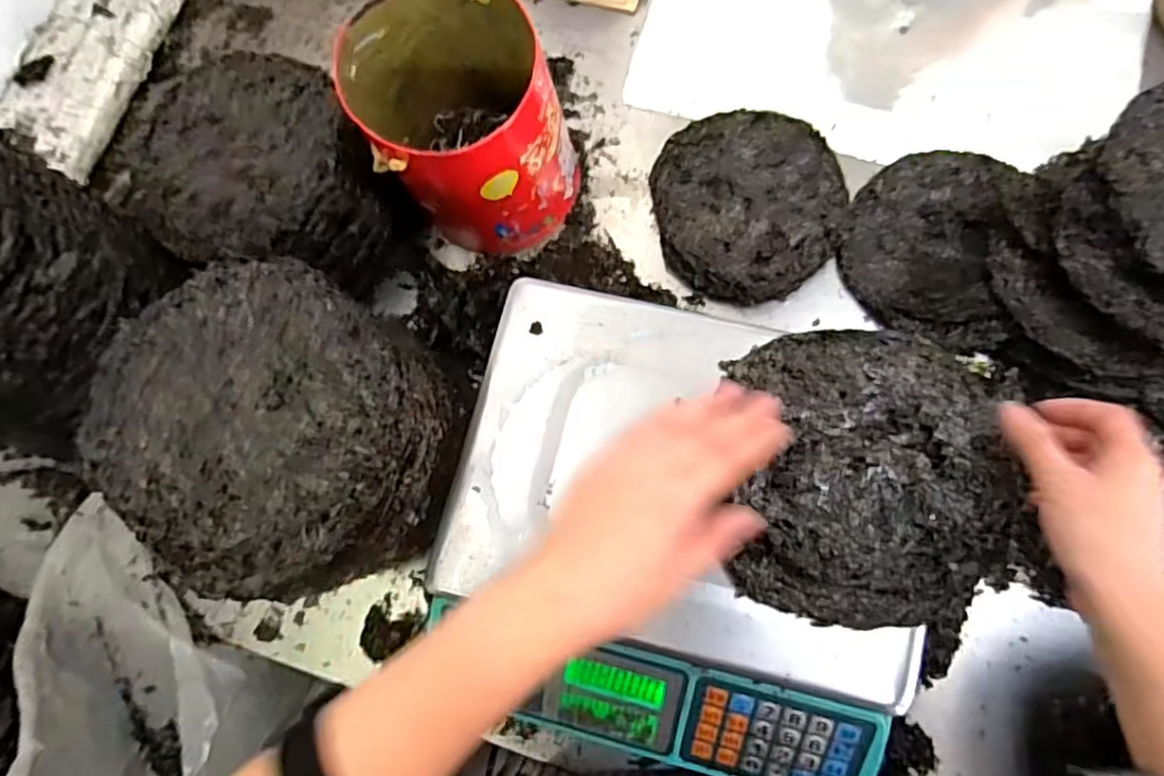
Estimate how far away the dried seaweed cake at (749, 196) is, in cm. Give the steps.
Edges: (651, 200), (849, 200)
Actual span ≈ 19.5 cm
Span in pixels = 849 − 651 = 198 px
Focal length ≈ 680 px
Distance = focal length × actual span / span in pixels = 680 × 19.5 / 198 = 67.0 cm
